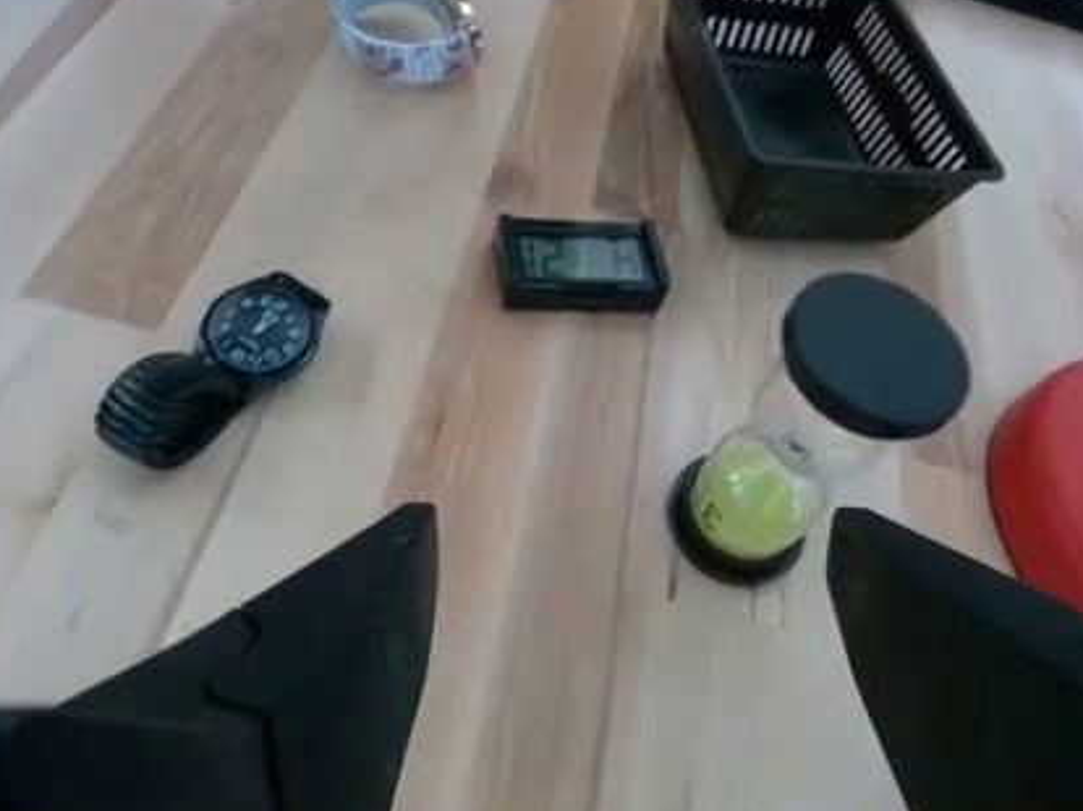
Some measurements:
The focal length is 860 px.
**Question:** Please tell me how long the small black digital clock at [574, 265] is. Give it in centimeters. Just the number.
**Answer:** 6.4

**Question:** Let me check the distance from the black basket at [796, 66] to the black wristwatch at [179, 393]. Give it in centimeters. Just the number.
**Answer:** 35.4

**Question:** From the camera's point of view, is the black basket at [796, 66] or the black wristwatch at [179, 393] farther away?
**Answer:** black basket

